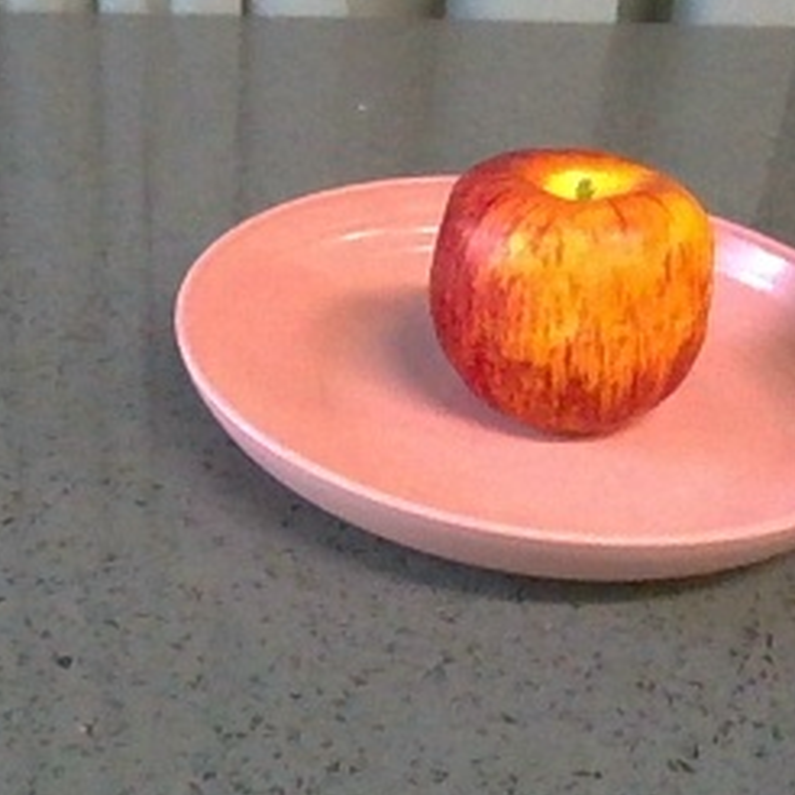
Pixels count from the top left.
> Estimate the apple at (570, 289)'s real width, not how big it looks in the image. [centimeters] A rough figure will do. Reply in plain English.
Measured across, the apple at (570, 289) comes to 7 cm.
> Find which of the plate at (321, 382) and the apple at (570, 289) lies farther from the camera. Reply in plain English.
For the plate at (321, 382) versus the apple at (570, 289), the deeper object is the plate.
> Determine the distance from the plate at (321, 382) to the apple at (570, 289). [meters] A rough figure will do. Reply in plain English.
A straight line from the plate at (321, 382) to the apple at (570, 289) would be 0.08 m long.
